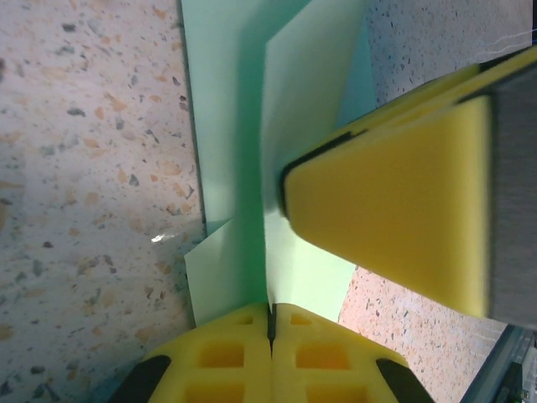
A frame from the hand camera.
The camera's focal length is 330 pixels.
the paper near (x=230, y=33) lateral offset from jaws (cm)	left 1.2
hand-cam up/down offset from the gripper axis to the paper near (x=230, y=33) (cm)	up 7.3
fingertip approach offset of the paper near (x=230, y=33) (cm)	3.1
